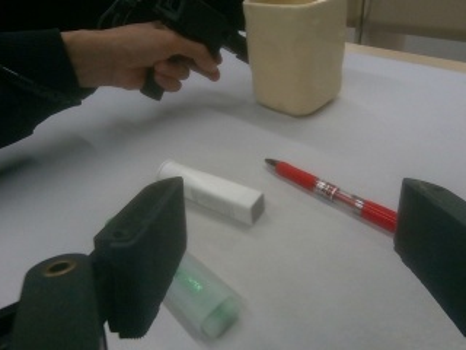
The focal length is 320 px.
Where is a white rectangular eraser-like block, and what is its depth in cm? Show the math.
Pixel: (217, 193)
Edge pixels: (204, 207), (215, 176)
Size in the image = sqrt((215 - 204)^2 + (207 - 176)^2) = 33 px
Physical size ≈ 2.5 cm
Depth = focal length * physical size / size in the image = 320 * 2.5 / 33 = 24.2 cm
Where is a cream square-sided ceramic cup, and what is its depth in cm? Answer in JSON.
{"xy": [294, 28], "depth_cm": 28.5}
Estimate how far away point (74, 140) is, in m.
0.349
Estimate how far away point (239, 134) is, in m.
0.329
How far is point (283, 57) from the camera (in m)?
0.308
